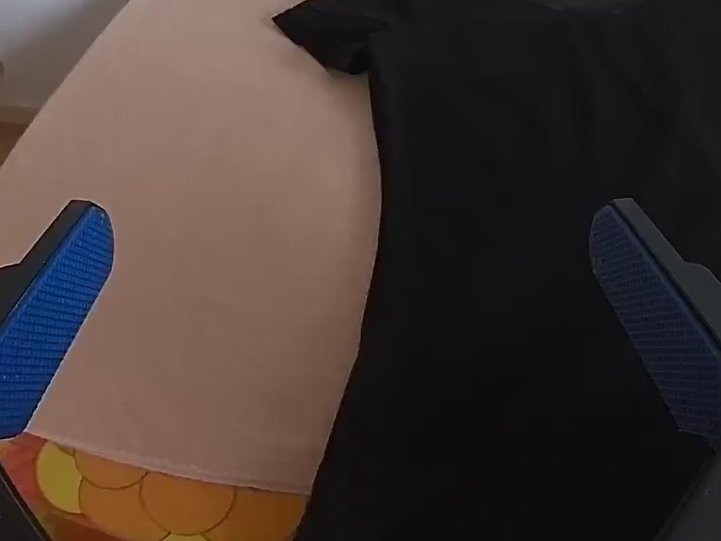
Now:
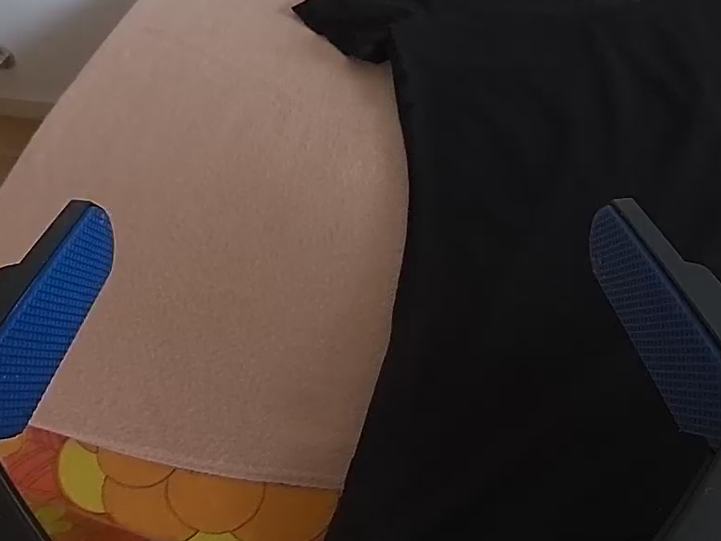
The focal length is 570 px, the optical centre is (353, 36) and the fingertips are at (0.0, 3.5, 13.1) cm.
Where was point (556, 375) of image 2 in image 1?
[526, 382]
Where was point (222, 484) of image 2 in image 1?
[194, 487]
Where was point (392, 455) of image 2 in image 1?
[360, 460]
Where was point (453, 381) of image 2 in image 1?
[422, 388]
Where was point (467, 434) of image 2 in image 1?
[434, 440]
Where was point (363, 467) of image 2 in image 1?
[332, 471]
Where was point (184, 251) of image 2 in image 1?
[165, 257]
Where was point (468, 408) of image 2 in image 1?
[436, 415]
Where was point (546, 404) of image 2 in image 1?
[515, 412]
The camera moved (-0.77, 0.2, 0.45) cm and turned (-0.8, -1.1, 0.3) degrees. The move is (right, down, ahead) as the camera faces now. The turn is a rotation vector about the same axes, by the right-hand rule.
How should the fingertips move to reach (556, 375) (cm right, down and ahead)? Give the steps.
In image 1: (526, 382)
Lens distortion: too large to triangulate
Depth ≈ 21.0 cm
Right of the camera ≈ 9.1 cm
Down from the camera ≈ 15.1 cm
From the fingertips = (right, down, depth) - fingertips = (9.1, 15.1, 21.0) - (0.0, 3.5, 13.1) = (9.1, 11.6, 7.9) cm
Between the fingers? no
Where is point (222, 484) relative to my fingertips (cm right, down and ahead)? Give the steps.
In image 1: (194, 487)
Lens distortion: too large to triangulate
Depth ≈ 18.8 cm
Right of the camera ≈ -5.8 cm
Down from the camera ≈ 19.7 cm
From the fingertips = (right, down, depth) - fingertips = (-5.8, 19.7, 18.8) - (0.0, 3.5, 13.1) = (-5.8, 16.2, 5.7) cm
Between the fingers? no
